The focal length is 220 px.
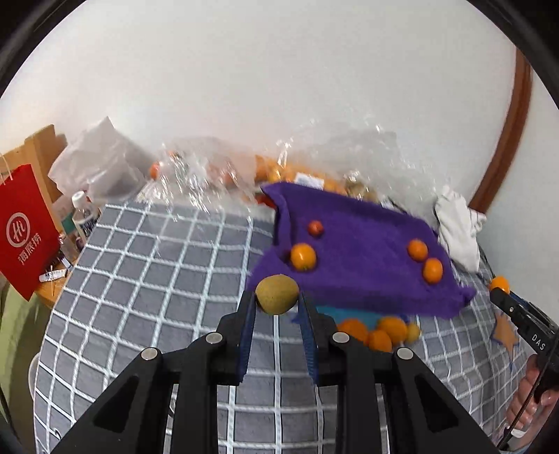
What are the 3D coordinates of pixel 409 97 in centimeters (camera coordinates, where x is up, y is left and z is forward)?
(34.5, -31.8, 35.0)

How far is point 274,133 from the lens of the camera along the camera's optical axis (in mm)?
437

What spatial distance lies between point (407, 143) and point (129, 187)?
2.276 ft

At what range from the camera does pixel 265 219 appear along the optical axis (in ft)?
1.120

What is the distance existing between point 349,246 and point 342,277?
0.069 m

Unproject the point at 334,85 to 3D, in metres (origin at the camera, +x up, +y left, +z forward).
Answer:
(0.337, -0.124, 0.358)

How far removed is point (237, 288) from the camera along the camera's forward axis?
0.240 metres

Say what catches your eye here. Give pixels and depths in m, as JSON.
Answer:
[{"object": "kiwi", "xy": [277, 294], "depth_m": 0.114}]

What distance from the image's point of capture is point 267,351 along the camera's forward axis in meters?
0.197

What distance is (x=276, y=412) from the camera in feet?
0.501

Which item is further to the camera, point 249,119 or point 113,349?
point 249,119

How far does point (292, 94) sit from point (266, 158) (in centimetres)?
15.8

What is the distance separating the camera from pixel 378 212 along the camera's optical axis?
38.6 cm

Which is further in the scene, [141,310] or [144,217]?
[144,217]

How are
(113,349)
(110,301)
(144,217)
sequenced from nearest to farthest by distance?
(113,349)
(110,301)
(144,217)

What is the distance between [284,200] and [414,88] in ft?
1.449

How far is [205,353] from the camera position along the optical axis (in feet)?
0.223

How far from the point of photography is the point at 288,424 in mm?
144
